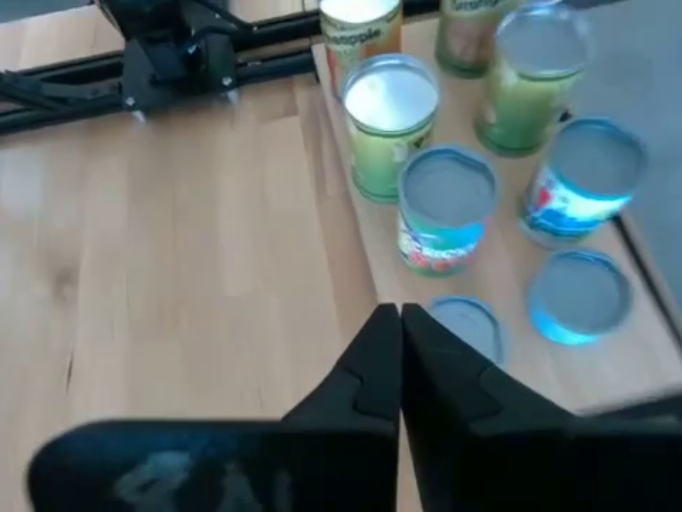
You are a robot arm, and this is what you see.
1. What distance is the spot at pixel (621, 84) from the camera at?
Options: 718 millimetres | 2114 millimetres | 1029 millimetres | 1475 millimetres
1475 millimetres
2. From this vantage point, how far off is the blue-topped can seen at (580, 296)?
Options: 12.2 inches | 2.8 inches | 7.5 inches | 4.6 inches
12.2 inches
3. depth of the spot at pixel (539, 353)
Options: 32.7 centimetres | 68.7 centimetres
32.7 centimetres
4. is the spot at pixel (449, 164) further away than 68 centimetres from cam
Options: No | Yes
No
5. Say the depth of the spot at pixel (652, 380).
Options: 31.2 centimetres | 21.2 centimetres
31.2 centimetres
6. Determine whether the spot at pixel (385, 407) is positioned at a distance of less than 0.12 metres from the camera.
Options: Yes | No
Yes
